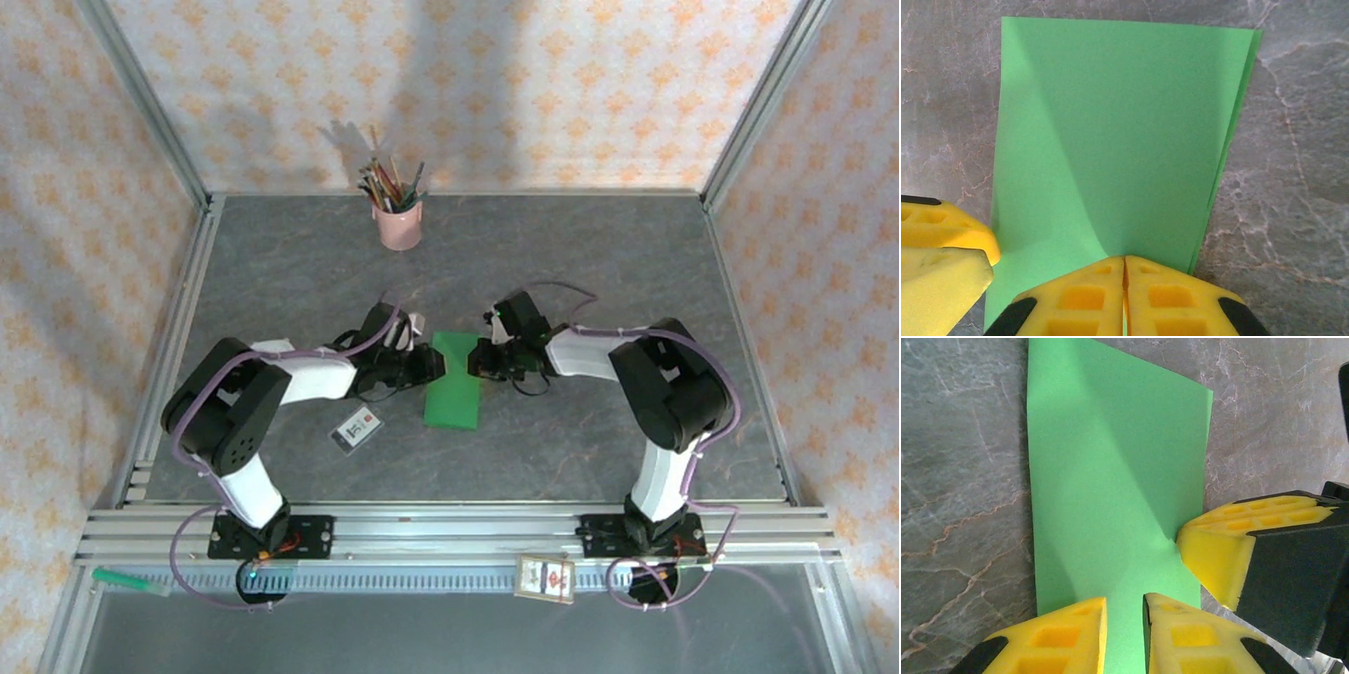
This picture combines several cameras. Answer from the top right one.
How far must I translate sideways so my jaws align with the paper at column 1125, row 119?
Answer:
Approximately 0.1 centimetres left.
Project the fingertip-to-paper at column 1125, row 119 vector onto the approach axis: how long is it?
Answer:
The paper at column 1125, row 119 is 1.4 centimetres ahead.
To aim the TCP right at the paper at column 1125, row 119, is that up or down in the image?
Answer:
Go up to aim at the paper at column 1125, row 119.
